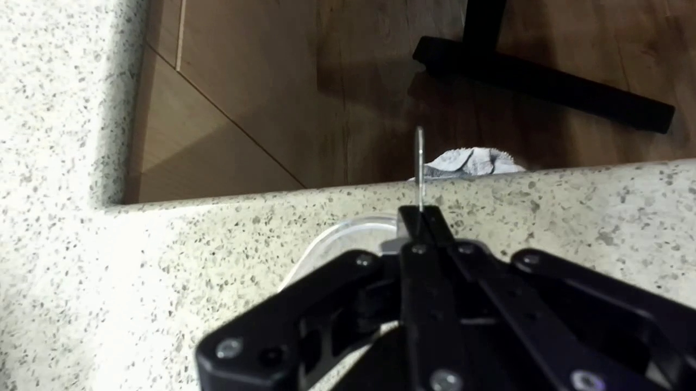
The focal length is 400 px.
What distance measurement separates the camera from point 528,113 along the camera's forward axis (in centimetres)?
113.9

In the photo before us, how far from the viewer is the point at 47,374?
268 mm

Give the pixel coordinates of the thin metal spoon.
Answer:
(420, 163)

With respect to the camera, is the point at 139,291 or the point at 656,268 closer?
the point at 656,268

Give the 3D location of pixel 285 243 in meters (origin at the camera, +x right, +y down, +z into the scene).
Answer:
(-0.043, 0.031, 0.263)

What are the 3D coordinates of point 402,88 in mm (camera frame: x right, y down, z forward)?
(158, -331, 1227)

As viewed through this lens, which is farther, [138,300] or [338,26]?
[338,26]

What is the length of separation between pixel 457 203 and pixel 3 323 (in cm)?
32.7

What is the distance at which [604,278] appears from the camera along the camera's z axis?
111mm

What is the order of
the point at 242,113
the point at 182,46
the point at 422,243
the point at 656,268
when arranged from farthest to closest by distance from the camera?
the point at 242,113, the point at 182,46, the point at 656,268, the point at 422,243

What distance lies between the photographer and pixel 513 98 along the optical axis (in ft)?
3.801

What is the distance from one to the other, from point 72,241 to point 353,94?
1.042 meters

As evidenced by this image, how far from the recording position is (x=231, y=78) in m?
0.590

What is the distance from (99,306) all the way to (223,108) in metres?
0.345

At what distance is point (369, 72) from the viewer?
4.130ft

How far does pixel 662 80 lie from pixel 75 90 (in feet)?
4.423

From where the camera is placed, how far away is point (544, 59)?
1.174 metres

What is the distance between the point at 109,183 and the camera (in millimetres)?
309
